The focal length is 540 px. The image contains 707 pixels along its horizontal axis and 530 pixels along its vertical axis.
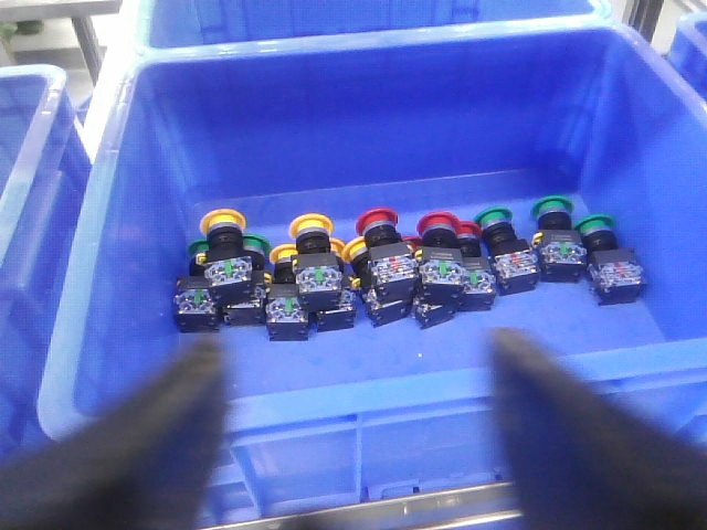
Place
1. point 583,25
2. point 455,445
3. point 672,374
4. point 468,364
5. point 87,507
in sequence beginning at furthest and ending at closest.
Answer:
1. point 583,25
2. point 468,364
3. point 455,445
4. point 672,374
5. point 87,507

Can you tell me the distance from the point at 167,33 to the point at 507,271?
40.1 cm

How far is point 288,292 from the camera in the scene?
444 mm

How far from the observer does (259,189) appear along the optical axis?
549 millimetres

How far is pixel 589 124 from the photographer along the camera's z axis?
1.705 ft

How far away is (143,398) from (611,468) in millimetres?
68

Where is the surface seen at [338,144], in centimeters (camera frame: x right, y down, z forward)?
(-1.6, -9.3, 52.1)

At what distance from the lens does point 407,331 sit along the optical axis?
1.501ft

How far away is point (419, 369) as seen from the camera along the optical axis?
1.430 feet

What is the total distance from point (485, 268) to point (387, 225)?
0.300 ft

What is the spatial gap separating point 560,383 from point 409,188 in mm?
479

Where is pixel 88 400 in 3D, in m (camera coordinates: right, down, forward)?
(-0.129, 0.078, 0.265)

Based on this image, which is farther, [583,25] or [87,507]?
[583,25]

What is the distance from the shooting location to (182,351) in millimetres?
437

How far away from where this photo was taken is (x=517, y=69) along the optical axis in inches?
19.11

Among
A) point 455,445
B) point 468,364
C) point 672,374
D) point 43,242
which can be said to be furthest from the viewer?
point 468,364

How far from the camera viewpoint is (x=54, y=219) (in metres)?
0.366

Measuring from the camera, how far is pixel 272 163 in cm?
52.7

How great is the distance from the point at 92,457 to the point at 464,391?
8.08 inches

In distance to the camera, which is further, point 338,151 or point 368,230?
point 338,151

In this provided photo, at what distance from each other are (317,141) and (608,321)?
30.1 cm

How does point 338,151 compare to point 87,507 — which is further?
point 338,151

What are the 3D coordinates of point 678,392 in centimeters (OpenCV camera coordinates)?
(17.6, 8.2, 29.6)
